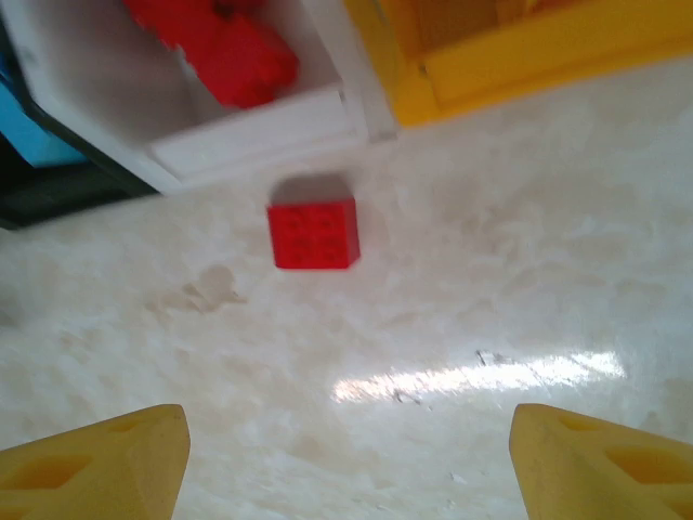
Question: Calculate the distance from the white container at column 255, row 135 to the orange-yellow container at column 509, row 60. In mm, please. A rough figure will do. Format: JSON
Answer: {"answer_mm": 97}

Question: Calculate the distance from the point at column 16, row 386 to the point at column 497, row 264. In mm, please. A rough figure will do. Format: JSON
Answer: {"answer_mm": 395}

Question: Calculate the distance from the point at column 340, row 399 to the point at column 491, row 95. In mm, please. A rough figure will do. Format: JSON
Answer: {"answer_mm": 178}

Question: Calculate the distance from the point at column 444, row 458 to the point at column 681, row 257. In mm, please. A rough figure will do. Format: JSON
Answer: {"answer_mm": 152}

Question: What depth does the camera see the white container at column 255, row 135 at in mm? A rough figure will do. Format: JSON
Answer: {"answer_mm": 172}

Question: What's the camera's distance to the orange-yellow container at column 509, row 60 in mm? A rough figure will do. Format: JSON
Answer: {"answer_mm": 135}

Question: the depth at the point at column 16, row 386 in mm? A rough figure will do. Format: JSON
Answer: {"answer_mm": 355}

